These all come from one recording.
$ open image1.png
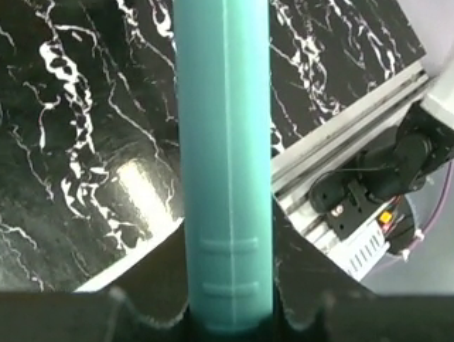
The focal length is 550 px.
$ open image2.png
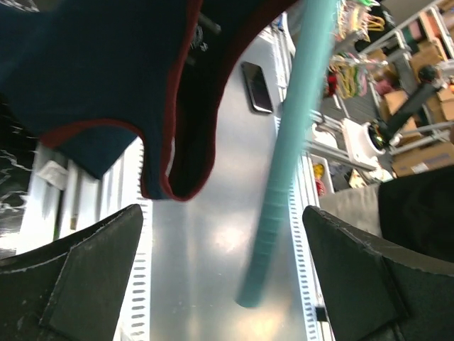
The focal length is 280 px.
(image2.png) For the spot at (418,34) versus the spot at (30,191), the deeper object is the spot at (418,34).
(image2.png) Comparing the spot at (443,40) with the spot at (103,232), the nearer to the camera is the spot at (103,232).
